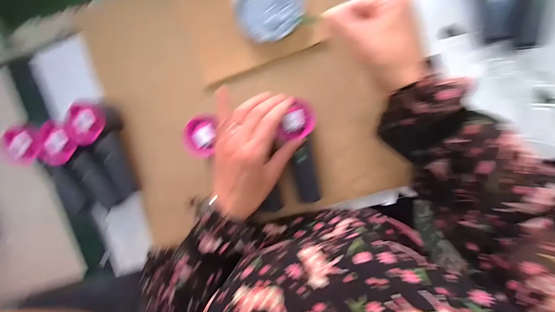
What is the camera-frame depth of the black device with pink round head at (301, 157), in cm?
38.9
